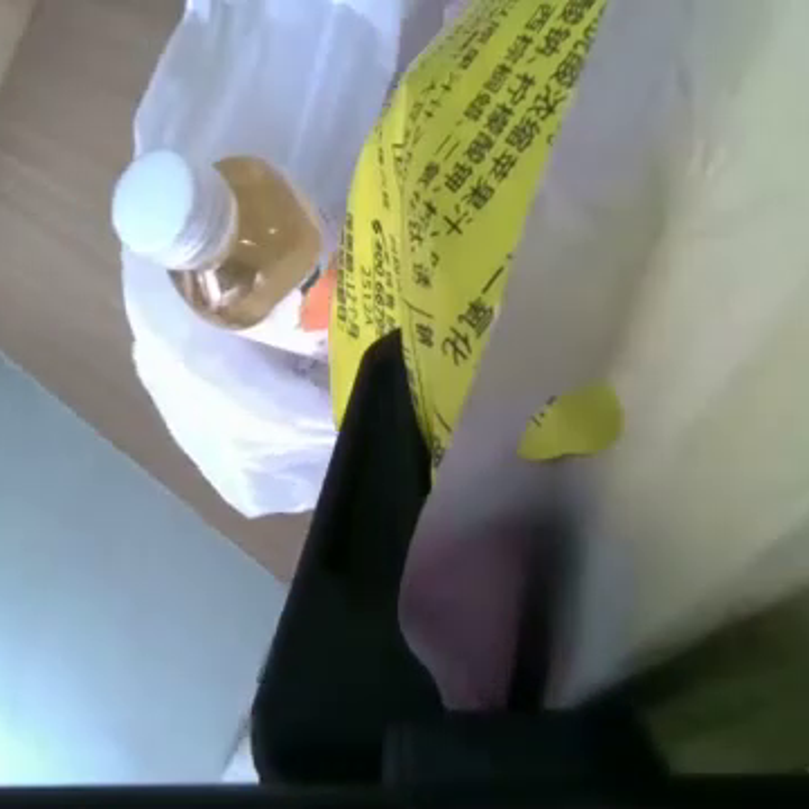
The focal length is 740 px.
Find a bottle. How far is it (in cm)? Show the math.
Location: (214, 221)
Endpoints: (113, 205), (322, 267)
Size in the image = √((322 - 113)² + (267 - 205)²) = 218 px
True size ≈ 8.4 cm
Depth = focal length × true size / size in the image = 740 × 8.4 / 218 = 28.5 cm
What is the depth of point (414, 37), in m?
0.386
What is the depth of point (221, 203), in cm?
26.6
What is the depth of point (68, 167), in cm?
53.3
